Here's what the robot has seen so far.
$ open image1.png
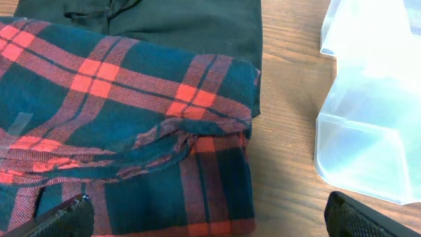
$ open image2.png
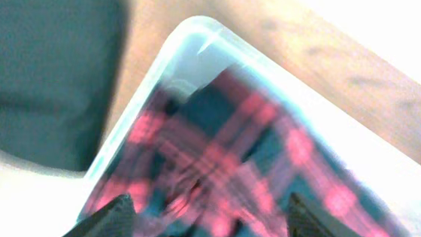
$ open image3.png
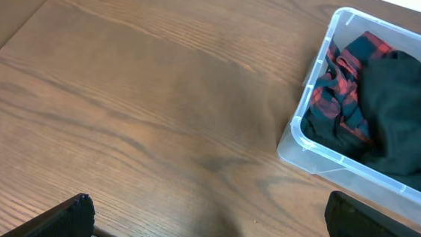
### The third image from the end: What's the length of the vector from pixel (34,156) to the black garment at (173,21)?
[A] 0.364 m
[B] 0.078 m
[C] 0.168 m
C

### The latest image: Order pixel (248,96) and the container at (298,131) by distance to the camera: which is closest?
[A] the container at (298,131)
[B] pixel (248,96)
A

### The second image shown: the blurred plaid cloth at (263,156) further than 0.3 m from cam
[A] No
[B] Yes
A

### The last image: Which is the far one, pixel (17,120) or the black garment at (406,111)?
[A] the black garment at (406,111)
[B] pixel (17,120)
B

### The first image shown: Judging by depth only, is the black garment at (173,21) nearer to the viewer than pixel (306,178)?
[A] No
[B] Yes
A

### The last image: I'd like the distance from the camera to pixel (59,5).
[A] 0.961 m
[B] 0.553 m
B

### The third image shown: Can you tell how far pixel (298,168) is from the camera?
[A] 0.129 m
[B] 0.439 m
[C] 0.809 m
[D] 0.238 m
B

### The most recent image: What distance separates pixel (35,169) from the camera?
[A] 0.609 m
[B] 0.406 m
B

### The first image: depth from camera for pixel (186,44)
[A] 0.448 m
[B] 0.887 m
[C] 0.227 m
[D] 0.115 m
C

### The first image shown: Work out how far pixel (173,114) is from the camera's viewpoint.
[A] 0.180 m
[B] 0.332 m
A

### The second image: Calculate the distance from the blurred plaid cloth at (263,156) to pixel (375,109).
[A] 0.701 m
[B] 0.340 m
B

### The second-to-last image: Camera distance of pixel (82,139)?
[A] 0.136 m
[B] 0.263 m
B

